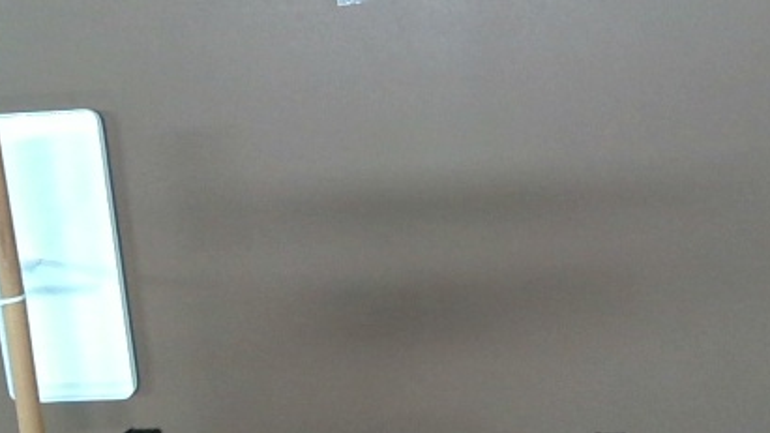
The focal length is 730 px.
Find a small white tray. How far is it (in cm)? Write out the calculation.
Location: (53, 150)
Endpoints: (32, 113), (71, 399)
Size in the image = sqrt((71 - 32)^2 + (399 - 113)^2) = 289 px
Actual size ≈ 23.9 cm
Depth = focal length * actual size / size in the image = 730 * 23.9 / 289 = 60.4 cm
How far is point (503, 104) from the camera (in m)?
0.556
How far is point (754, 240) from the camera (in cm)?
56.7
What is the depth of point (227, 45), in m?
0.556
